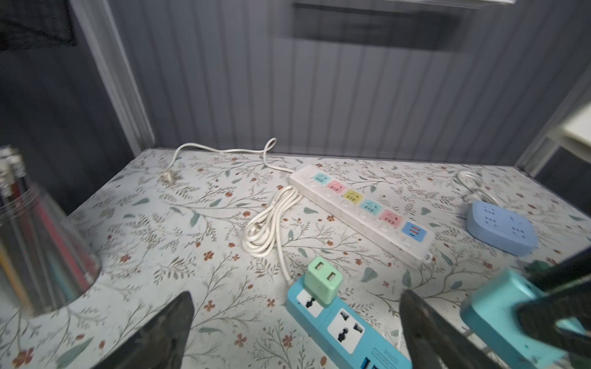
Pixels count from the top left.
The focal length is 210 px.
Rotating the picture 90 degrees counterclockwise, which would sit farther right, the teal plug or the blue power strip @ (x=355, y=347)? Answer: the blue power strip
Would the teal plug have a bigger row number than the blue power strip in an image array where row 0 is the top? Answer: no
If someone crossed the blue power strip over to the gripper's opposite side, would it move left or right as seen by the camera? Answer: left
